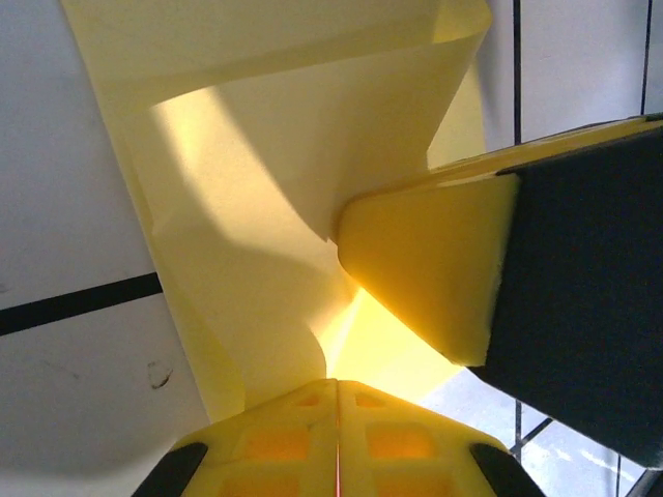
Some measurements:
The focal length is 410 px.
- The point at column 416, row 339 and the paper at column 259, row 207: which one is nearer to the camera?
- The paper at column 259, row 207.
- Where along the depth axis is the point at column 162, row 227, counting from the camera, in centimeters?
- 7.3 cm.
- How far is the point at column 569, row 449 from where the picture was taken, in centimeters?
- 18.8 cm.
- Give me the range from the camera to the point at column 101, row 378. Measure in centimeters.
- 7.0 cm.
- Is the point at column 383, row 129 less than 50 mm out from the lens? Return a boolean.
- False
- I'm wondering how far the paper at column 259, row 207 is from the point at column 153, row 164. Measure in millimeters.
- 21 mm.
